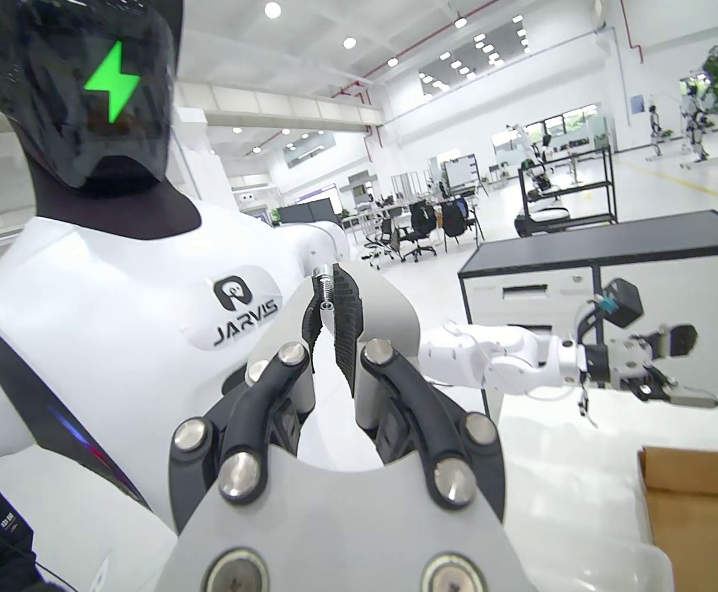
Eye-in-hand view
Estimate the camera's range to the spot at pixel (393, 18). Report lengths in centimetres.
~460.1 cm
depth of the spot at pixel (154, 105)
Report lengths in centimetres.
~26.0 cm
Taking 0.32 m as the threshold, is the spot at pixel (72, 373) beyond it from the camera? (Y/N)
N
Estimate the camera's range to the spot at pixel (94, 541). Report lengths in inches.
~50.9 in
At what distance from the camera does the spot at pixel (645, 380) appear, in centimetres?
~35.0 cm
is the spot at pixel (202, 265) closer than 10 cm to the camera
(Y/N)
N
